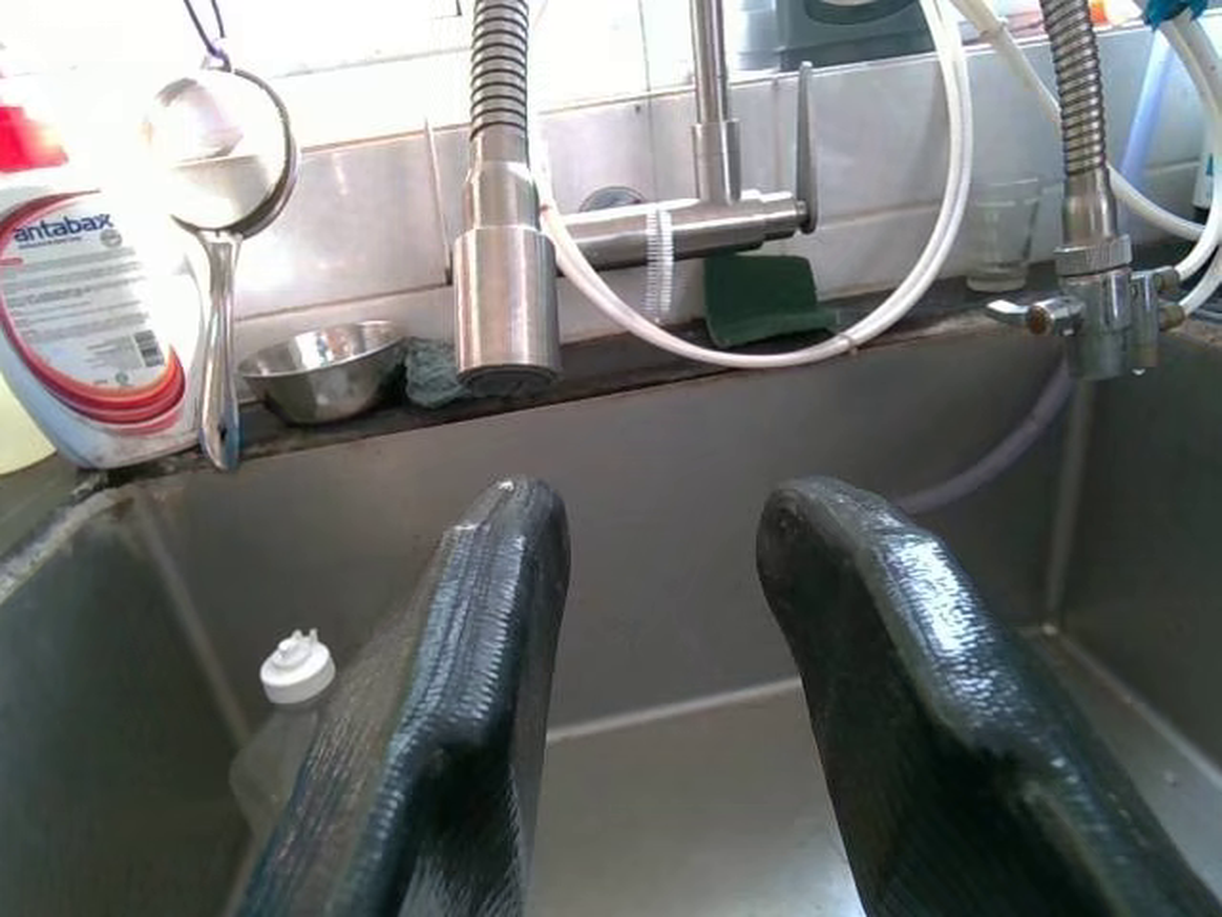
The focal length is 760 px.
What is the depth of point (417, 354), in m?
0.399
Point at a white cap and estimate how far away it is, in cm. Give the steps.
Location: (298, 669)
Edges: (279, 642), (313, 698)
Apparent size = sqrt((313 - 279)^2 + (698 - 642)^2) = 66 px
Physical size ≈ 2.8 cm
Distance = focal length * physical size / apparent size = 760 * 2.8 / 66 = 32.2 cm
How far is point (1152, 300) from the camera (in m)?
0.289
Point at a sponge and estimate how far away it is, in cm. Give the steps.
Location: (760, 297)
Edges: (706, 303), (816, 290)
Apparent size = sqrt((816 - 706)^2 + (303 - 290)^2) = 111 px
Physical size ≈ 6.3 cm
Distance = focal length * physical size / apparent size = 760 * 6.3 / 111 = 43.1 cm
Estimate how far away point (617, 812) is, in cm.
43.3
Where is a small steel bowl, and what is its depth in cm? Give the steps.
Location: (319, 377)
Edges: (255, 390), (399, 360)
Apparent size = sqrt((399 - 255)^2 + (390 - 360)^2) = 147 px
Physical size ≈ 7.1 cm
Distance = focal length * physical size / apparent size = 760 * 7.1 / 147 = 36.7 cm
